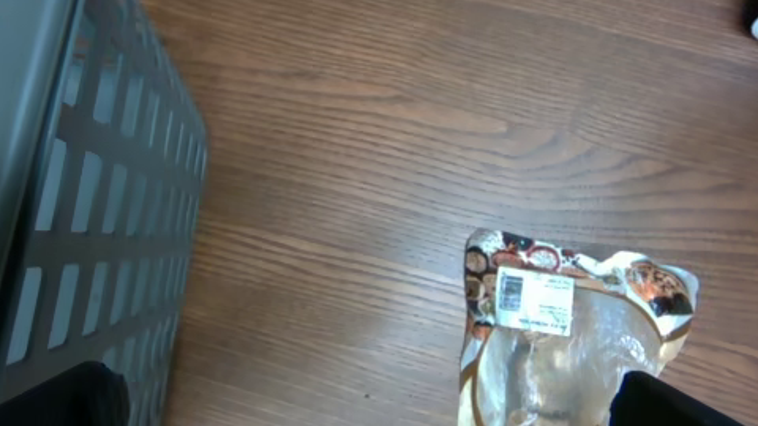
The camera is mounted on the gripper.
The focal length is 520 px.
The gripper must shift which way to line up with the grey basket located at (32, 164), left or right? Answer in JSON.
=> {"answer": "left"}
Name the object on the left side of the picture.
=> A grey plastic basket
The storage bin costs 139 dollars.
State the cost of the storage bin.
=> The storage bin costs 139 dollars.
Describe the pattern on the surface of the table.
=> The table has a brown wood grain pattern with dark, wavy lines.
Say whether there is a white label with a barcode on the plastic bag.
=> Yes, there is
